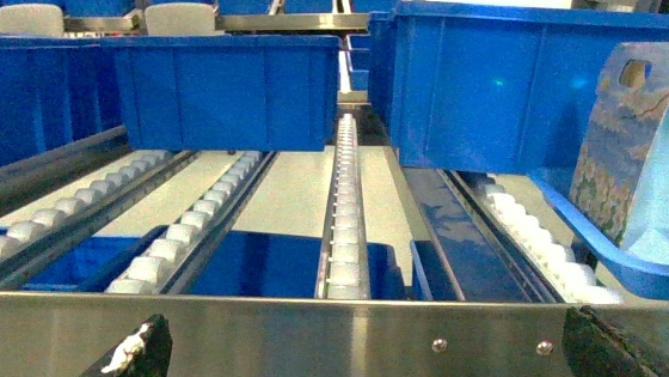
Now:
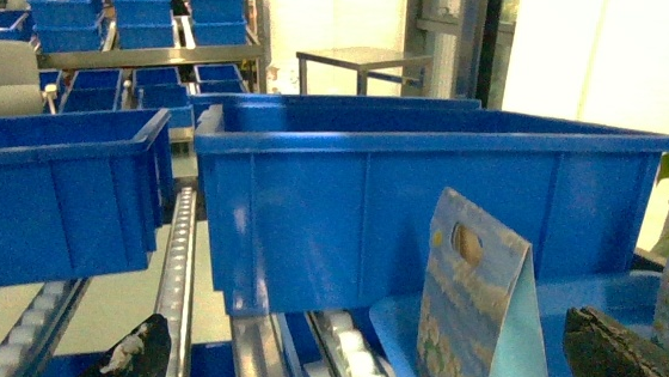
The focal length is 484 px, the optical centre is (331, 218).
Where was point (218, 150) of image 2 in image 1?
[414, 12]
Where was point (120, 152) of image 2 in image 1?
[317, 43]
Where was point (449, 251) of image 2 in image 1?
[616, 88]
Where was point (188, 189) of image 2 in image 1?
[348, 115]
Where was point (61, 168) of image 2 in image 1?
[271, 54]
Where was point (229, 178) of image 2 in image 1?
[422, 41]
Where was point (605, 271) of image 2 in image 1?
out of view
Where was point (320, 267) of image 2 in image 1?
[485, 131]
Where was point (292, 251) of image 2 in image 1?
[463, 113]
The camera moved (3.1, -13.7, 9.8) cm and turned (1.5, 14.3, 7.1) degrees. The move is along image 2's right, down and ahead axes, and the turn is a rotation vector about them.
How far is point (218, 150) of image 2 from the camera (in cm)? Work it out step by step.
Same point in image 1: (414, 12)
Lens distortion: small
Without the rotation = (414, 12) rotated by (-1.5, -14.3, -7.1) degrees = (267, 27)
Parallax in y = 27 − 150 = -123 px
Pixels from centre = 27 − 218 = -191 px
Depth = (focal length × move down − pixels from centre × move ahead) ÷ parallax = (484 × (-13.7) − (-191) × 9.8) ÷ (-123) = (-6630.8 − (-1871.8)) ÷ (-123) = -4759 ÷ (-123) = 38.7 cm
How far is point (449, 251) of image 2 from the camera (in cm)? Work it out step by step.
Same point in image 1: (616, 88)
Lens distortion: small
Without the rotation = (616, 88) rotated by (-1.5, -14.3, -7.1) degrees = (456, 90)
Parallax in y = 90 − 251 = -161 px
Pixels from centre = 90 − 218 = -128 px
Depth = (focal length × move down − pixels from centre × move ahead) ÷ parallax = (484 × (-13.7) − (-128) × 9.8) ÷ (-161) = (-6630.8 − (-1254.4)) ÷ (-161) = -5376.4 ÷ (-161) = 33.4 cm
